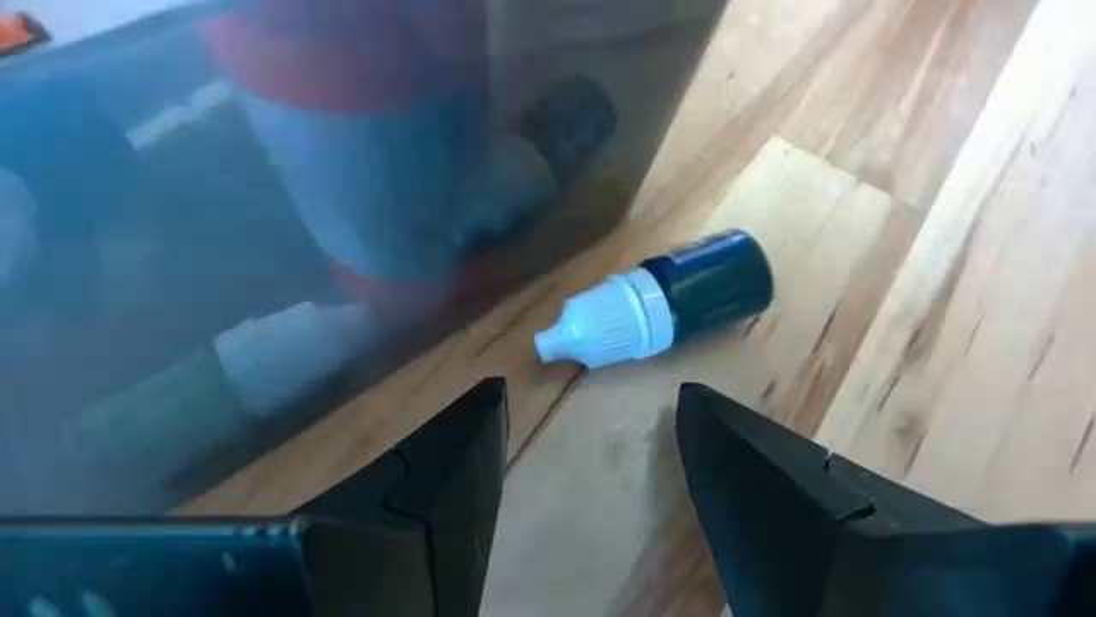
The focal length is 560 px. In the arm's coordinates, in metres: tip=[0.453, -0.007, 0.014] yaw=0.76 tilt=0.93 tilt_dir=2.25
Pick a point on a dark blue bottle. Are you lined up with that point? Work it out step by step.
Dark blue bottle: at (661, 299)
Where the gripper would land, going straight down: (601, 414)
Gap right in the image ≈ 0.010 m
Gap up in the image ≈ 0.018 m
Image right, in the arm's axes = (cos(yaw), sin(yaw)) = (cos(0.76), sin(0.76)) = (0.725, 0.689)
Image up, in the arm's axes = (-sin(yaw), cos(yaw)) = (-0.689, 0.725)
Move = gap right × image right + gap up × image up = 0.010 × (0.725, 0.689) + 0.018 × (-0.689, 0.725) = (-0.005, 0.020) m
Target = tip + move = (0.453, -0.007) + (-0.005, 0.020) = (0.448, 0.013) m
Distance to move = √((-0.005)² + 0.020²) = 0.021 m
Lined up (within 0.02 m)? 0.021 ≥ 0.02, so no
